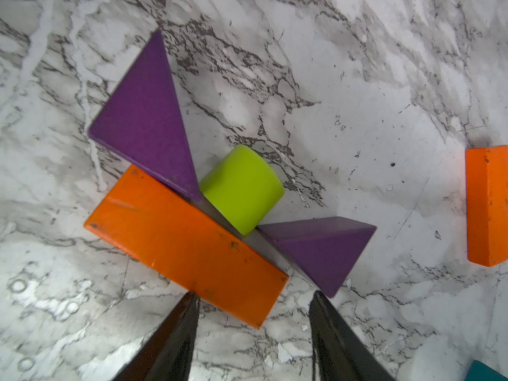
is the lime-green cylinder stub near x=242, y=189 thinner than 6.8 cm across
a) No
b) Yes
b
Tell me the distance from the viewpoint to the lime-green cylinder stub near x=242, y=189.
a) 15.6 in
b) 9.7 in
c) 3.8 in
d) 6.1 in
c
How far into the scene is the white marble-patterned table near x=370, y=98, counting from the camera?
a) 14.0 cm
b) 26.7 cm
a
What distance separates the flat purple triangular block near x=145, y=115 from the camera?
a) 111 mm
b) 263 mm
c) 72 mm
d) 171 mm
c
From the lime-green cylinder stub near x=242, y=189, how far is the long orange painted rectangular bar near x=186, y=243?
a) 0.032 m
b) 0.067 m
a
